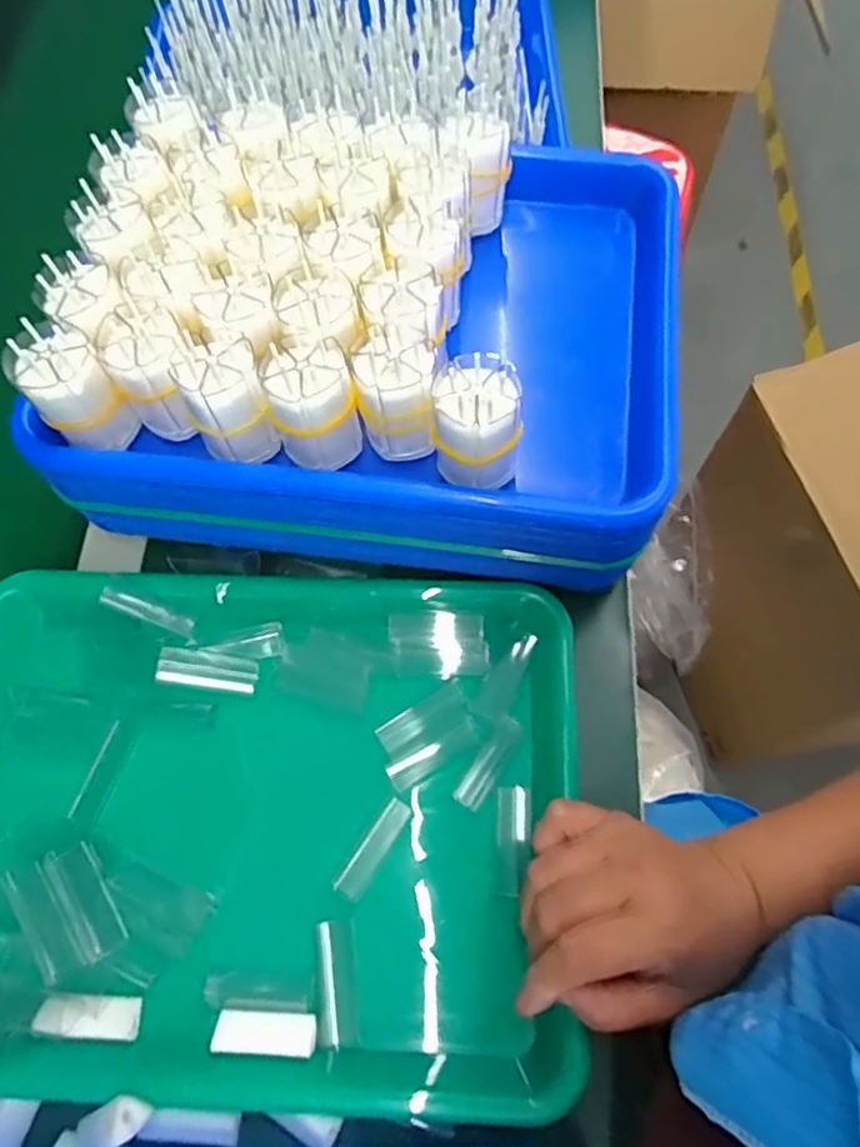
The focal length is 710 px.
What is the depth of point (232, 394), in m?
0.33
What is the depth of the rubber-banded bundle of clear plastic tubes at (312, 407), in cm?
34.5
